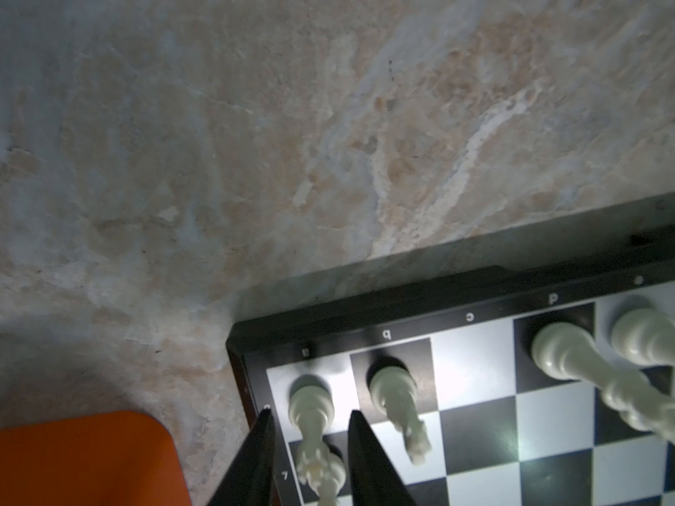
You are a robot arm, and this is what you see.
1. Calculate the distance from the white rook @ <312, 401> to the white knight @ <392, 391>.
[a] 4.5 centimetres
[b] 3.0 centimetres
b
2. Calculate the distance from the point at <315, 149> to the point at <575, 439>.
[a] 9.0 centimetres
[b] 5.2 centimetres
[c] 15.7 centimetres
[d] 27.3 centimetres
c
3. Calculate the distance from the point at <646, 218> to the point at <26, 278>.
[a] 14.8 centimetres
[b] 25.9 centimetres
b
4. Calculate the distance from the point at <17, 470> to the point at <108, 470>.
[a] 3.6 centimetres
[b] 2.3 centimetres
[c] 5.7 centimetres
a
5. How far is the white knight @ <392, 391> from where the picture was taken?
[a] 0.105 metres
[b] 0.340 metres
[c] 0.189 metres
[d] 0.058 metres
a
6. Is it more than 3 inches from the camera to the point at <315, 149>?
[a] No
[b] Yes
b
